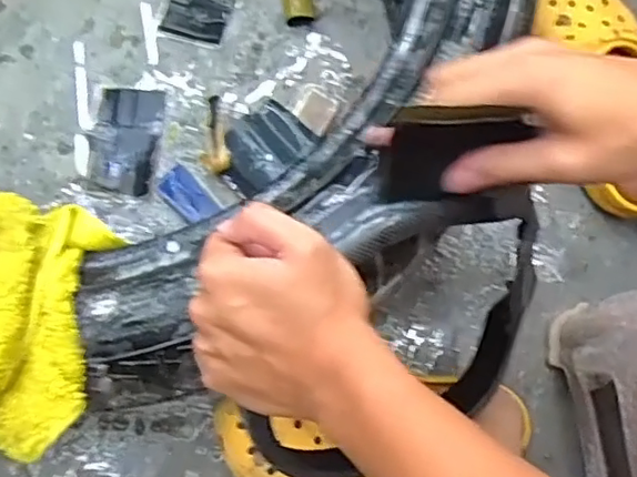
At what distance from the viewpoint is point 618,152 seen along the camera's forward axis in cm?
29.9

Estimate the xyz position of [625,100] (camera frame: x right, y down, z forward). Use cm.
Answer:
(13.8, -6.2, 29.4)

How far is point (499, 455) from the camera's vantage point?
25.7 centimetres

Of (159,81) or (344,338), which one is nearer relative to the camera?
(344,338)

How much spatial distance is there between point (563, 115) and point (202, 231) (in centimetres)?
22.1

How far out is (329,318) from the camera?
313 mm

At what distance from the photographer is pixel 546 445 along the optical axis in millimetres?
597

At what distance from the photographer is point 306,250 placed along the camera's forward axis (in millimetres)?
314

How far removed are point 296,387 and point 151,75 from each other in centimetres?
48.2

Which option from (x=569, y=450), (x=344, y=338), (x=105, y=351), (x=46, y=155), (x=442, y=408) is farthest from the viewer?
(x=46, y=155)

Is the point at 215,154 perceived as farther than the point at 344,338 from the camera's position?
Yes

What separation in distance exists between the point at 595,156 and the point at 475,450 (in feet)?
0.48

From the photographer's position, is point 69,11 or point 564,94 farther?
point 69,11

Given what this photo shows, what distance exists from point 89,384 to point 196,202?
28.9 cm

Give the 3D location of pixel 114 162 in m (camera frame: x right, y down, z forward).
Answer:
(-0.209, -0.078, 0.673)

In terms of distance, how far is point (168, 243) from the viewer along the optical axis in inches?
15.92

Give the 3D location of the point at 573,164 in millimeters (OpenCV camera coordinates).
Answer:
(119, -35, 306)

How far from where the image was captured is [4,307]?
35.2 centimetres

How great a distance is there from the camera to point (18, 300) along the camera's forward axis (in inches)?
14.06

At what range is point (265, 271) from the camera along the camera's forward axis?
31.3 centimetres

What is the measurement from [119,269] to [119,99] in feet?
1.14

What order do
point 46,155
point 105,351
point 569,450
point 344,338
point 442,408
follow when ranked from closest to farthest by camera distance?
point 442,408, point 344,338, point 105,351, point 569,450, point 46,155

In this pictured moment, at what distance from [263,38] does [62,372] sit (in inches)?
17.88
